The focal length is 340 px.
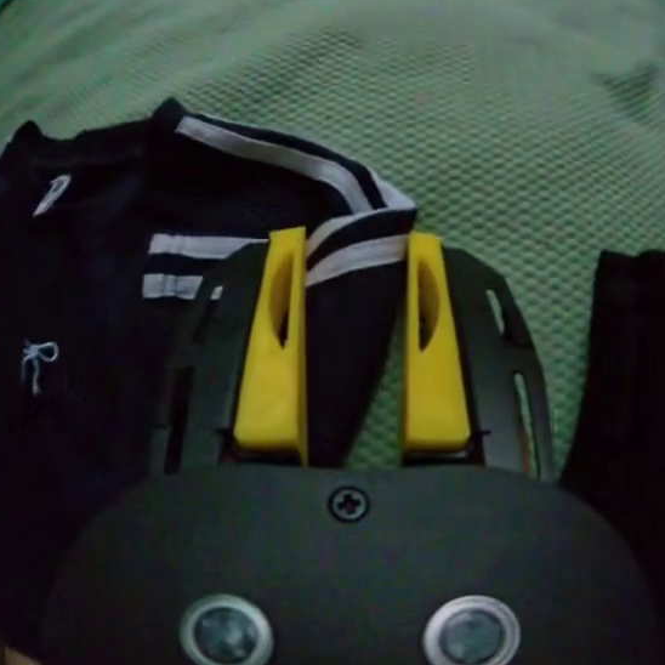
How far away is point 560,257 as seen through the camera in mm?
158

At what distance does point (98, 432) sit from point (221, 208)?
158 millimetres

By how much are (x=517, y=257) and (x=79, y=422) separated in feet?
0.919

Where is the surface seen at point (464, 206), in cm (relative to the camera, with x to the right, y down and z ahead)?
(7.4, -6.8, 17.0)

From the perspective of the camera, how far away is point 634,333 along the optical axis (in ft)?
0.394

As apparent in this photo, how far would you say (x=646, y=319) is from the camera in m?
0.117

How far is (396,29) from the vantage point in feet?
0.633

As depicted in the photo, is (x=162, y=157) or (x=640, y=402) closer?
(x=640, y=402)

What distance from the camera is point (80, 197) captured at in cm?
19.9

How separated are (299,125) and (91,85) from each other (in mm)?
241

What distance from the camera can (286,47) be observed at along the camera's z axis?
0.200 meters

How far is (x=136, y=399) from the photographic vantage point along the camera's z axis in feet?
0.589

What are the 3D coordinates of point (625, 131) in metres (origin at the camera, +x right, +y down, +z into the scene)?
(0.221, -0.136, 0.161)

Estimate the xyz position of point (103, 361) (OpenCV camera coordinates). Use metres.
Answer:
(-0.139, 0.024, 0.185)

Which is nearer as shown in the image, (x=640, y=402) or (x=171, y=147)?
(x=640, y=402)

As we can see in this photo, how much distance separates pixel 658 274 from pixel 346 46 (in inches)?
10.17

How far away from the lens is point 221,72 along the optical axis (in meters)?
0.203

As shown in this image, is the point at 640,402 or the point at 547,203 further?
the point at 547,203

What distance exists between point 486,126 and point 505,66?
73 millimetres

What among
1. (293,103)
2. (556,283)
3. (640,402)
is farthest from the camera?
(293,103)

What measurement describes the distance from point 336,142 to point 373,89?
52 mm

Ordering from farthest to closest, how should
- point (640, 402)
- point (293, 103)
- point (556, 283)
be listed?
point (293, 103), point (556, 283), point (640, 402)

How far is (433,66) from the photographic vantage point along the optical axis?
185 mm
